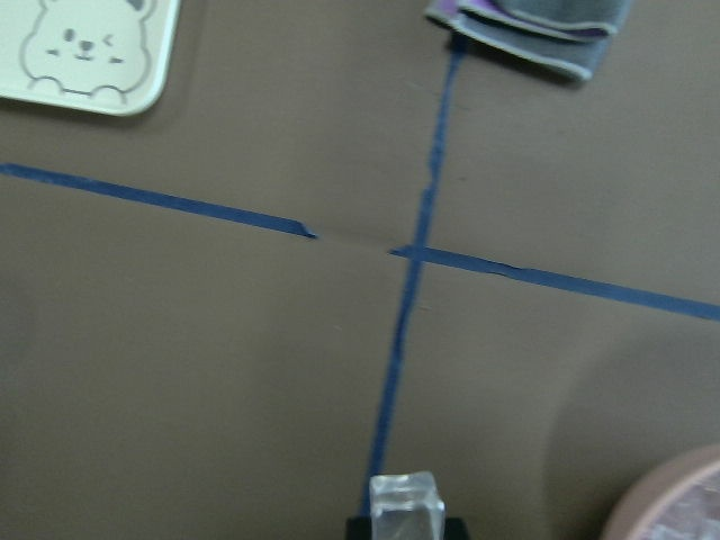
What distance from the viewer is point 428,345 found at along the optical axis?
364mm

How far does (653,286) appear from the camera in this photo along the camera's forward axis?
34.6 centimetres

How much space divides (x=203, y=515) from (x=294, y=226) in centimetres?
22.2

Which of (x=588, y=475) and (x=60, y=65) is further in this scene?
(x=60, y=65)

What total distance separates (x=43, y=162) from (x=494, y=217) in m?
0.35

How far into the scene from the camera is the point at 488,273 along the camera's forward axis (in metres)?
0.36

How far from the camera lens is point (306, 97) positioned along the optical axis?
0.39 metres

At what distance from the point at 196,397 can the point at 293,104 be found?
23.0cm

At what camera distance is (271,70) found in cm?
39.0

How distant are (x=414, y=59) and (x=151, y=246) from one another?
241 mm

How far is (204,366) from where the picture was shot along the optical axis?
1.267ft

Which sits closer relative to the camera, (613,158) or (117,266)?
(613,158)

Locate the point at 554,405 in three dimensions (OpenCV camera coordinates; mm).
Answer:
(130, 93, 350)

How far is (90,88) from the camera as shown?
0.41 metres

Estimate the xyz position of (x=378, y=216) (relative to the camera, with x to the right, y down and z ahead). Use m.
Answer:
(0.012, -0.037, 0.374)

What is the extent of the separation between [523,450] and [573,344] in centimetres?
7.9

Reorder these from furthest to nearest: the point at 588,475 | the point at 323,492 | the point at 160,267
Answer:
the point at 160,267, the point at 323,492, the point at 588,475

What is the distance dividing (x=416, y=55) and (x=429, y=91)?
1.12 inches

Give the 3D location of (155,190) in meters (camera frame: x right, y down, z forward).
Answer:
(-0.157, -0.059, 0.398)

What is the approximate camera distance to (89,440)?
0.40 metres

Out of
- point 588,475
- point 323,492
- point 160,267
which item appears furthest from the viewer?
point 160,267

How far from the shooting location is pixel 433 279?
36.6 centimetres

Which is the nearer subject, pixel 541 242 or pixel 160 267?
pixel 541 242
